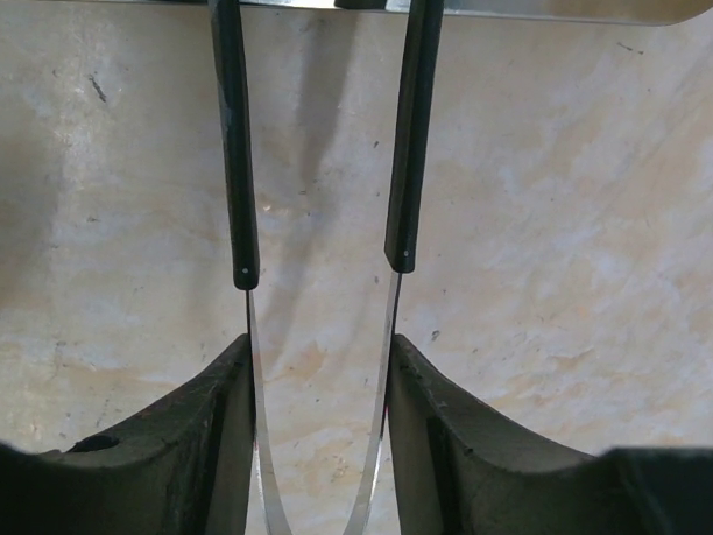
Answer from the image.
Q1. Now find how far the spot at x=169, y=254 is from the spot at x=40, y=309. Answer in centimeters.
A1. 4.7 cm

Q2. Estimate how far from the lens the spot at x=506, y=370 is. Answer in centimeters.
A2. 24.9 cm

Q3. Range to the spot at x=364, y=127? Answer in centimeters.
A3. 16.2 cm

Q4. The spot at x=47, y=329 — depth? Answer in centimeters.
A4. 16.8 cm

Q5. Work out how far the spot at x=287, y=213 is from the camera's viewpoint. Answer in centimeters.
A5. 17.1 cm

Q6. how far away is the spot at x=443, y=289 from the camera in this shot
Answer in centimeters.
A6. 20.9 cm

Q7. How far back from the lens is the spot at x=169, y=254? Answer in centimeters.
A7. 16.6 cm

